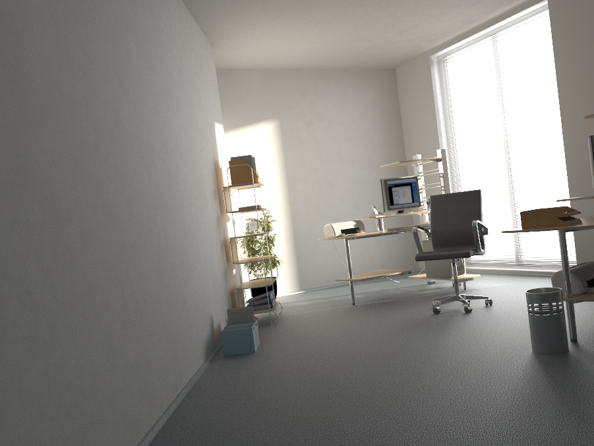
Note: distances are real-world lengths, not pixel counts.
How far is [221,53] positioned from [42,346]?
17.7 ft

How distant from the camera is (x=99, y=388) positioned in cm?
239

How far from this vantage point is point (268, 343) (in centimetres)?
478

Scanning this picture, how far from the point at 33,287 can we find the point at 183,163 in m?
2.54

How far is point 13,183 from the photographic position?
1939 millimetres

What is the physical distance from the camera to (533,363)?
3.29 m

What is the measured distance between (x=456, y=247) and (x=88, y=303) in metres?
3.82

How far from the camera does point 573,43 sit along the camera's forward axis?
19.1ft

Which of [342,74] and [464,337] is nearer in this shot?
[464,337]

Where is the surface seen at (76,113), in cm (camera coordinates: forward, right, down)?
(253, -94, -46)

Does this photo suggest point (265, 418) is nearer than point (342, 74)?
Yes

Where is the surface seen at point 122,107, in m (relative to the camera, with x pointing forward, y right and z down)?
(3.16, -0.93, -0.62)

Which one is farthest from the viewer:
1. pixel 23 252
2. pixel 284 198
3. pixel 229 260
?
pixel 284 198

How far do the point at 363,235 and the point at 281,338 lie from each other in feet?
5.26

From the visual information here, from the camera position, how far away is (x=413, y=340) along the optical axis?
13.9ft

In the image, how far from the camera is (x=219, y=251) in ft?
17.9

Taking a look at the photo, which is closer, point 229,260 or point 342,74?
point 229,260

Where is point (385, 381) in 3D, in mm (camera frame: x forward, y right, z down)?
(3309, 504, 905)

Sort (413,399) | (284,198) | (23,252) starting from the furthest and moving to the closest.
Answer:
(284,198) → (413,399) → (23,252)

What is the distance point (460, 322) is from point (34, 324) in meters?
3.49

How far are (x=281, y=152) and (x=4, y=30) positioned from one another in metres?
5.84

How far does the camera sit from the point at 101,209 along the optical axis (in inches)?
105

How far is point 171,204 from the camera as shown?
3.93 m
